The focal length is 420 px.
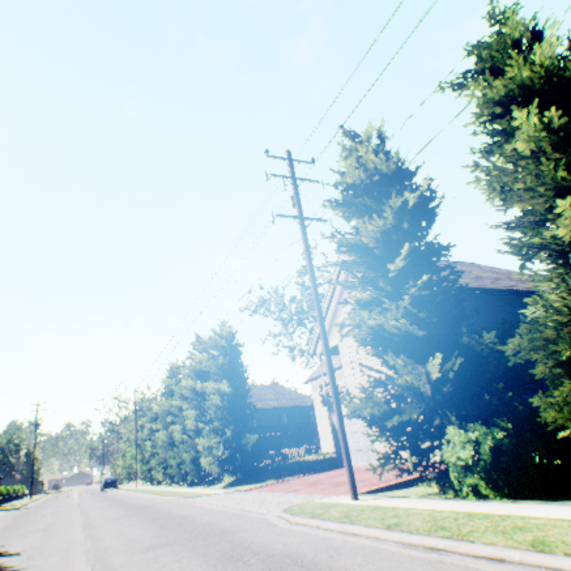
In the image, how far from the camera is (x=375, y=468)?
1131 cm

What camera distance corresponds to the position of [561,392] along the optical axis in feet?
28.9

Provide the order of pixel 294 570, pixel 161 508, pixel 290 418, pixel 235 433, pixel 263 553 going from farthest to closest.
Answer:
pixel 290 418 → pixel 235 433 → pixel 161 508 → pixel 263 553 → pixel 294 570

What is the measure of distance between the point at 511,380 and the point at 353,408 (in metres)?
4.05

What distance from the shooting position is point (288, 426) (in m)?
61.7

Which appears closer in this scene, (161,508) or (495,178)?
(495,178)

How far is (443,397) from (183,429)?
29.4 meters

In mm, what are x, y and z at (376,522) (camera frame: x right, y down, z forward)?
(1631, 4366, 7907)

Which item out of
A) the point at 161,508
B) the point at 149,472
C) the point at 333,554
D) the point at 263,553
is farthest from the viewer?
the point at 149,472

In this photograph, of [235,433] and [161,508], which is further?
[235,433]

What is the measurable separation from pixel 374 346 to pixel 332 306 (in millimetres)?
12166

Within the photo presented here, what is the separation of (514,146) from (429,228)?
16.5 feet

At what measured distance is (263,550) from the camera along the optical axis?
691 centimetres

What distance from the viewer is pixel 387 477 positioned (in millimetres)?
16464

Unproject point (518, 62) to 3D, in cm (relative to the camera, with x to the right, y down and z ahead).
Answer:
(488, -476, 957)

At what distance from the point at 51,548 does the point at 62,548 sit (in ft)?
1.35

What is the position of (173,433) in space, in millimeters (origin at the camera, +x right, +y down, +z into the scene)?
(-10190, 13247, 36378)

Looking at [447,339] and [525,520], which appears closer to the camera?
[525,520]

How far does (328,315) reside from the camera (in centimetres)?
2616

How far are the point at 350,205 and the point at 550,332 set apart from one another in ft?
23.0

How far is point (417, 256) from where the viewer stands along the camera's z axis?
13.0 m

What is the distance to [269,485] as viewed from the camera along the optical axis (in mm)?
22080

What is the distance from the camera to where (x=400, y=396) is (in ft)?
46.0
